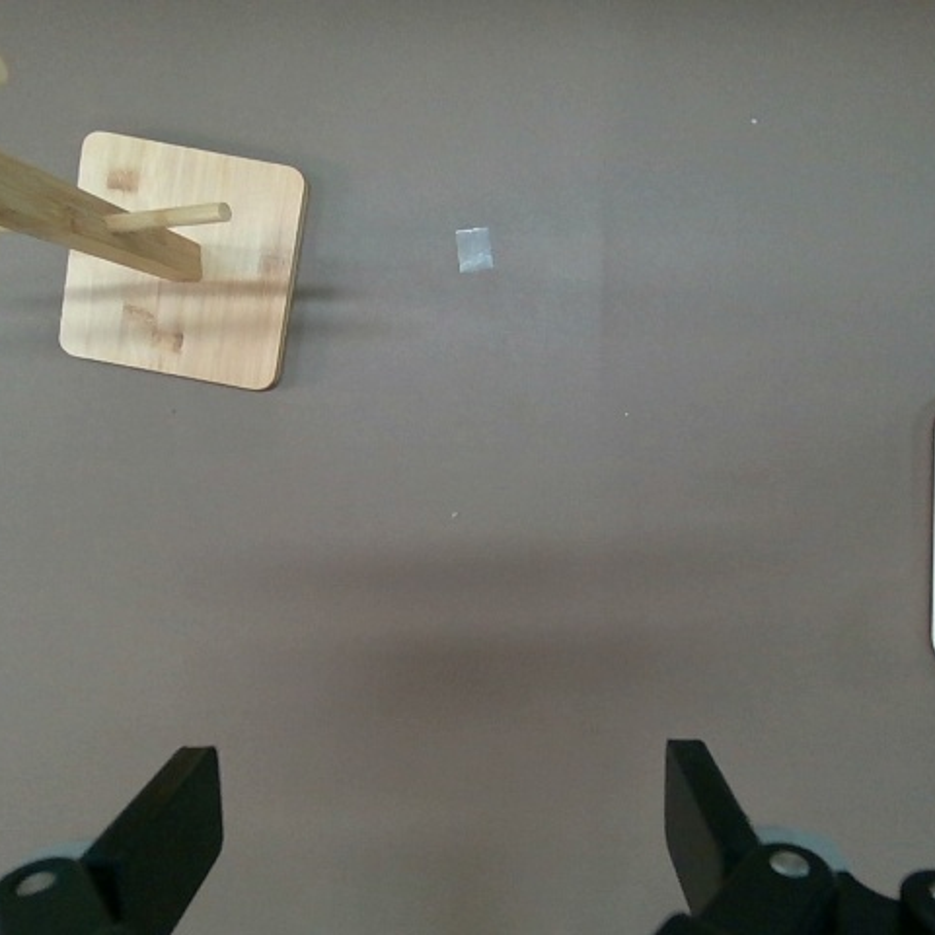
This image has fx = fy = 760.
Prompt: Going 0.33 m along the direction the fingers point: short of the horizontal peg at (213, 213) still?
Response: no

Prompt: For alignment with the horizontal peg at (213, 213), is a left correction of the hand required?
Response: yes

